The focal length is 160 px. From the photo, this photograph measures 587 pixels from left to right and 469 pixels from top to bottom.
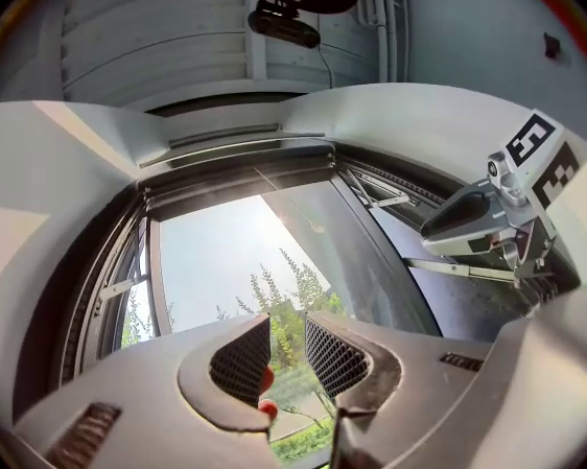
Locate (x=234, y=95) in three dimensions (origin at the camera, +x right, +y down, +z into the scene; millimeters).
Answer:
(-443, -1038, 916)

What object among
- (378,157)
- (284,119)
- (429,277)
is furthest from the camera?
(284,119)

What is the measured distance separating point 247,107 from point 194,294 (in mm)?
1131

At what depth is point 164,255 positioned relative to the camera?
0.363 m

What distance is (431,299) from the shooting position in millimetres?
366

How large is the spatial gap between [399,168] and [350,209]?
226 mm

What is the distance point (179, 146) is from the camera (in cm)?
78.6

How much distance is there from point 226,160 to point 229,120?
0.706 m

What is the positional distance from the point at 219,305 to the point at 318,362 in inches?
12.41

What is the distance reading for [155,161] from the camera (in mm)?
408

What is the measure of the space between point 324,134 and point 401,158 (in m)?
0.377

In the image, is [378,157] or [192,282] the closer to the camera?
[192,282]

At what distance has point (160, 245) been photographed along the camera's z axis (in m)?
0.373

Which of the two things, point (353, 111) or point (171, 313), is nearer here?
point (171, 313)

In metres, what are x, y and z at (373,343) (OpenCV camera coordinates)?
(0.039, 0.054, 0.064)

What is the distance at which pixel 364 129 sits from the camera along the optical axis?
468 millimetres

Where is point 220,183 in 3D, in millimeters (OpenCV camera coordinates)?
(-221, -156, 445)

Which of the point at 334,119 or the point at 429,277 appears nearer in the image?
the point at 429,277

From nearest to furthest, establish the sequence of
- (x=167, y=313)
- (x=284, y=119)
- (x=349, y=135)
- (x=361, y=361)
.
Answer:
(x=361, y=361), (x=167, y=313), (x=349, y=135), (x=284, y=119)

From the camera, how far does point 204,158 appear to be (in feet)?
1.424

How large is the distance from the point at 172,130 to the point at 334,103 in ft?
3.111

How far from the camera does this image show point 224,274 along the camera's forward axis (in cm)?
37.4

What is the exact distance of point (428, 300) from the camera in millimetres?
373
